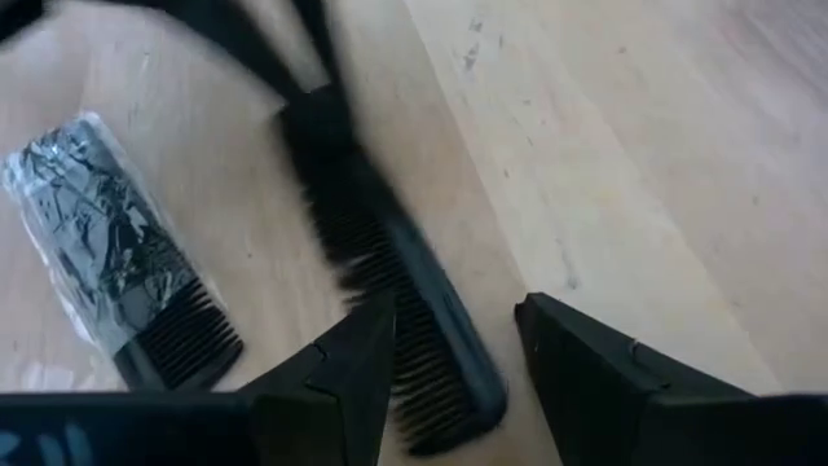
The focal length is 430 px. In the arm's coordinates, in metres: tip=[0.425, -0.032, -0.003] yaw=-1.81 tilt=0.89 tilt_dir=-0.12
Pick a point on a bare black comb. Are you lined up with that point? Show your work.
Bare black comb: pixel (422, 300)
Spot straight below the gripper: (454, 309)
Error right in the image ≈ -0.007 m
Error up in the image ≈ 0.000 m
Image right, in the arm's axes = (cos(yaw), sin(yaw)) = (cos(-1.81), sin(-1.81)) = (-0.237, -0.972)
Image up, in the arm's axes = (-sin(yaw), cos(yaw)) = (0.972, -0.237)
Move = error right · image right + error up · image up = -0.007 · (-0.237, -0.972) + 0.000 · (0.972, -0.237) = (0.002, 0.007) m
Goal = tip + move = (0.425, -0.032) + (0.002, 0.007) = (0.427, -0.025) m
Length of the move = √(0.002² + 0.007²) = 0.007 m
Lined up (within 0.02 m)? 0.007 < 0.02, so yes
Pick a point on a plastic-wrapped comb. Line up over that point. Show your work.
Plastic-wrapped comb: pixel (123, 264)
Spot straight below the gripper: (454, 309)
Error right in the image ≈ -0.087 m
Error up in the image ≈ 0.012 m
Image right, in the arm's axes = (cos(yaw), sin(yaw)) = (cos(-1.81), sin(-1.81)) = (-0.237, -0.972)
Image up, in the arm's axes = (-sin(yaw), cos(yaw)) = (0.972, -0.237)
Move = error right · image right + error up · image up = -0.087 · (-0.237, -0.972) + 0.012 · (0.972, -0.237) = (0.032, 0.082) m
Goal = tip + move = (0.425, -0.032) + (0.032, 0.082) = (0.457, 0.050) m
Length of the move = √(0.032² + 0.082²) = 0.088 m
Lined up before moving (within 0.02 m)? 0.088 ≥ 0.02, so no
